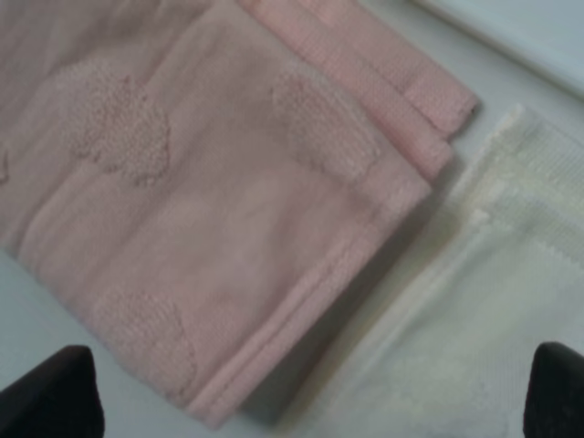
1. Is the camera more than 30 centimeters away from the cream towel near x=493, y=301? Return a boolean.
False
